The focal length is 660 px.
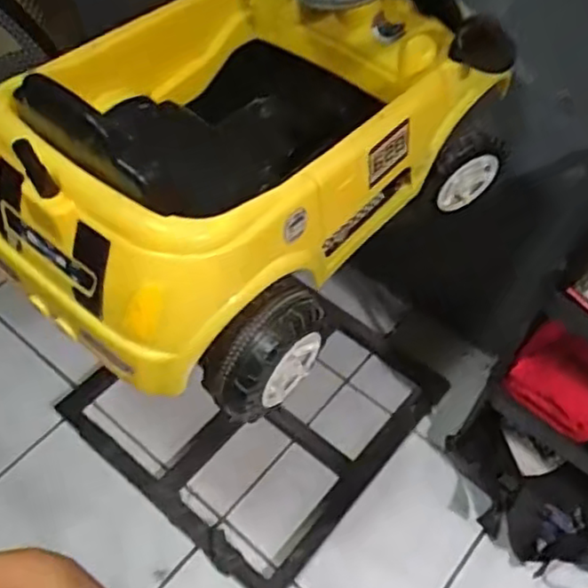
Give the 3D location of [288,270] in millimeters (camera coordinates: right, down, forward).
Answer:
(-6, -24, 664)

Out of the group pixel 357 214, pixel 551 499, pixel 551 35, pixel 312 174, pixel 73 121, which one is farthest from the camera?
pixel 551 499

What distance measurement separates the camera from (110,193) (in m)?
0.615

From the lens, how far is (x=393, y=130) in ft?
2.391

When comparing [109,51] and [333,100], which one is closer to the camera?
[109,51]

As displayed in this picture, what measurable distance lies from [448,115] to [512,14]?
20.6cm

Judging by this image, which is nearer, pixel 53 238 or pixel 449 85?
pixel 53 238

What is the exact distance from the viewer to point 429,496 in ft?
4.283

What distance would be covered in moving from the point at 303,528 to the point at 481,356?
1.832 ft

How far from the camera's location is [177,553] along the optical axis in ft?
4.069

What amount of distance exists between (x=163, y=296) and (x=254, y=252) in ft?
0.308

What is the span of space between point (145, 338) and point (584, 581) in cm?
100.7

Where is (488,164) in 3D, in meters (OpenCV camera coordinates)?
(0.265, -0.176, 0.906)

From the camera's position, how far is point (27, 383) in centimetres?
148.2

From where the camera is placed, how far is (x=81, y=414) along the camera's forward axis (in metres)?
1.402

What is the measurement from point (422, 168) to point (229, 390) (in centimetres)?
36.8

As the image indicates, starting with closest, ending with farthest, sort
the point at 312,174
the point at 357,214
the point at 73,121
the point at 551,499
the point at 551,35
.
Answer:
the point at 73,121 < the point at 312,174 < the point at 357,214 < the point at 551,35 < the point at 551,499

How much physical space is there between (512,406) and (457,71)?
0.578 m

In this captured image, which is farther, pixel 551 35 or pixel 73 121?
pixel 551 35

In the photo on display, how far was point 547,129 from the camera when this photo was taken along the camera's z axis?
3.284ft

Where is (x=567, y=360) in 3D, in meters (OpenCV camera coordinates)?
(0.433, 0.105, 1.057)

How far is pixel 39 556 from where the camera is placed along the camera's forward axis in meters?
0.345

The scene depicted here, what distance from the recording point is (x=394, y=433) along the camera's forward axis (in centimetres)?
139.6
